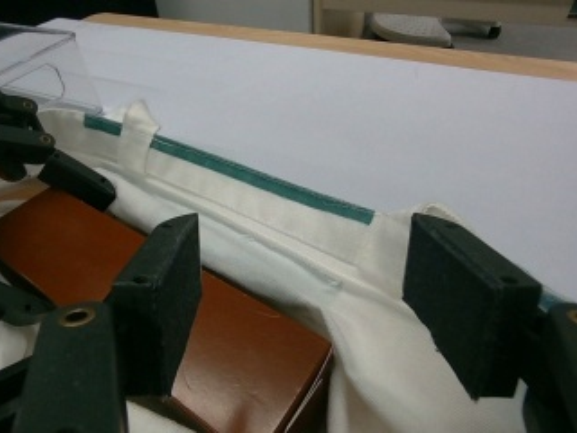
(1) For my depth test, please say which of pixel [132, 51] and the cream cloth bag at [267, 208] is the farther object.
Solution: pixel [132, 51]
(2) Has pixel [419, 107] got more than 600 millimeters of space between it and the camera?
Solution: no
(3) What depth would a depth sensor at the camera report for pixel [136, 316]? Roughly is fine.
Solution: approximately 67 millimeters
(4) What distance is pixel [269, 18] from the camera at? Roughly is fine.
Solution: approximately 1496 millimeters
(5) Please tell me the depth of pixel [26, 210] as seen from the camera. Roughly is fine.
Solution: approximately 205 millimeters
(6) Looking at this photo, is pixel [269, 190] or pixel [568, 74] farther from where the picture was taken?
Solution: pixel [568, 74]
